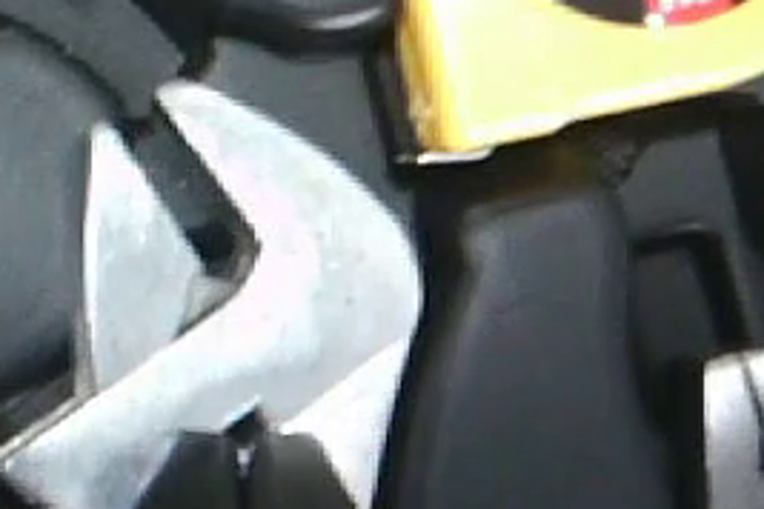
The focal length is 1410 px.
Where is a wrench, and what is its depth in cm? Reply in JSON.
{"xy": [238, 333], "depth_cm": 13.5}
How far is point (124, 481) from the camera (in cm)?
13.4
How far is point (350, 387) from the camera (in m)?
0.137
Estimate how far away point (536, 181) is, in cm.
14.6
